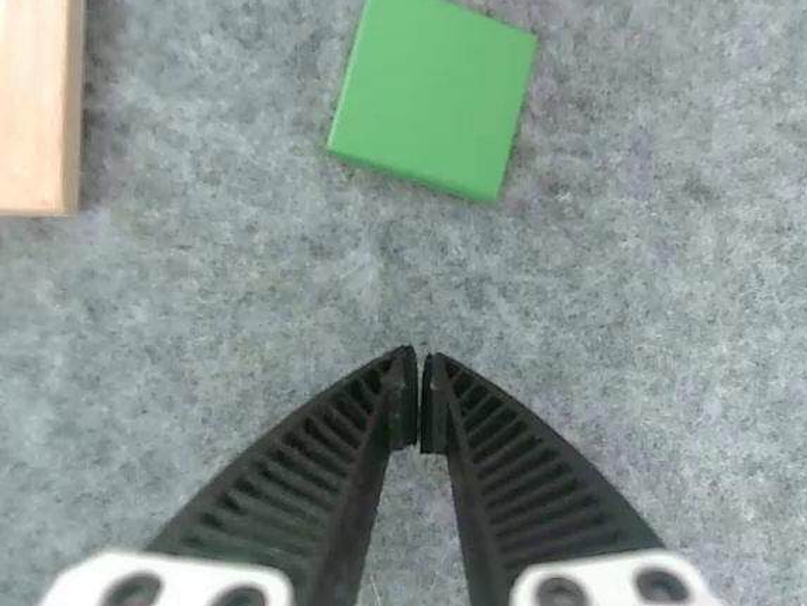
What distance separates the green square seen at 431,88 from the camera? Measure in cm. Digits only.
12.3

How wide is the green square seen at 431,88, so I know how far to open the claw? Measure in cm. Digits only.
3.5

